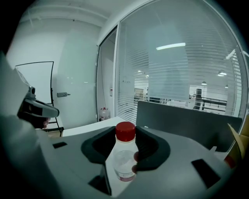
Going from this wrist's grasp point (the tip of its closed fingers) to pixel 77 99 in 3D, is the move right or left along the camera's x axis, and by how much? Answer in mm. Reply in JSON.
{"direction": "left", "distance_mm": 1095}

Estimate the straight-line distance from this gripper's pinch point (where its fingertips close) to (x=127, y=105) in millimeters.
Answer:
536

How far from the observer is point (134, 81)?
0.576m

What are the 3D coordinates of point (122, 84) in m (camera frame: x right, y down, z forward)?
(-0.033, -0.156, 0.692)

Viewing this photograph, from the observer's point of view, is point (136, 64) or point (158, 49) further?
point (136, 64)

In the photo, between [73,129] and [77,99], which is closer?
[73,129]

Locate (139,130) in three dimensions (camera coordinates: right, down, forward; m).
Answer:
(0.022, 0.052, 0.085)

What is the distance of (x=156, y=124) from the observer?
364 millimetres

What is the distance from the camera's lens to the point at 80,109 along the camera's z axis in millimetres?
1192

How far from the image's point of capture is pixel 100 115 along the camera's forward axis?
5.443 ft

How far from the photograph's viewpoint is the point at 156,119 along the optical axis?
36.4 cm

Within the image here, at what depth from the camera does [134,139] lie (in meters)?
0.092

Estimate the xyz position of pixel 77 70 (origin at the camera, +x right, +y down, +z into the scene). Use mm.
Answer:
(-1092, -612, 1060)

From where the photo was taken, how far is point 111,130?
0.272 feet

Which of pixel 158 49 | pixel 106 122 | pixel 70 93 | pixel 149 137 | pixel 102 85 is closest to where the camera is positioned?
pixel 149 137

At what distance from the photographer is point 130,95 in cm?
61.6

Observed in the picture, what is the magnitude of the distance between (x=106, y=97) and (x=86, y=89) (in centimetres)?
69.7

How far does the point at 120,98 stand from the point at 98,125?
39.6cm

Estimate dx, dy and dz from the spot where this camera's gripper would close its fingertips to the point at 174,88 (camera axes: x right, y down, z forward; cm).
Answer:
(35.0, -11.4, 22.8)

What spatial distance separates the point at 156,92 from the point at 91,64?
162.1 cm

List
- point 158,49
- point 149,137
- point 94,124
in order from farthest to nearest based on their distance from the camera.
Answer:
point 94,124
point 158,49
point 149,137

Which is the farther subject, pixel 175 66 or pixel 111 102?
pixel 111 102

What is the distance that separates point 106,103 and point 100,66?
1.199 metres

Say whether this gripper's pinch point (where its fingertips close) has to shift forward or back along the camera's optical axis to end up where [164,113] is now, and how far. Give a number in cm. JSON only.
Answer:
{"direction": "forward", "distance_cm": 22.1}

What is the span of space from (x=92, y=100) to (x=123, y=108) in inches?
43.26

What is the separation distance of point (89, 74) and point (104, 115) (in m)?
1.233

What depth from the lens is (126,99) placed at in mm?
652
